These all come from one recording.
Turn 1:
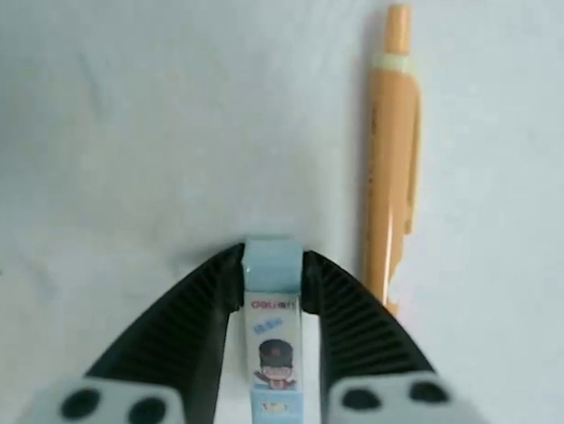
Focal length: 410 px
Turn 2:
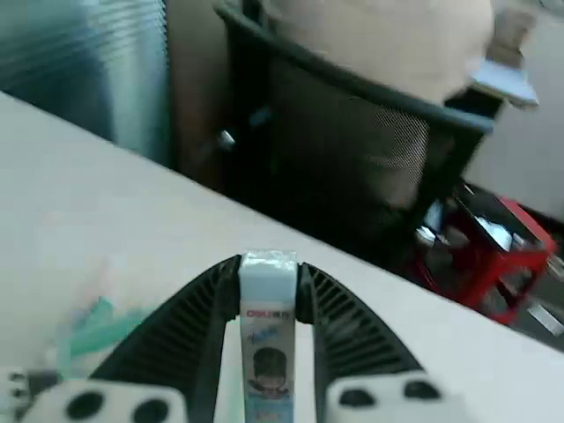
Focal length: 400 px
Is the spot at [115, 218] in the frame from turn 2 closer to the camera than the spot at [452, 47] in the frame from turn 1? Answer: no
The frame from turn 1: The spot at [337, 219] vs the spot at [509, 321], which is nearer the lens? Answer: the spot at [337, 219]
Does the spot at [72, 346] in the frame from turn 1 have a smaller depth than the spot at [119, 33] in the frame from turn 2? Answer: yes
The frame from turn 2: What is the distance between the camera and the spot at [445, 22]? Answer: 664 mm
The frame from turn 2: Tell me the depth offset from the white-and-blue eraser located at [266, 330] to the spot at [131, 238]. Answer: 385 mm
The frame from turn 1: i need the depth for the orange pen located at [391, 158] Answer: 137 mm
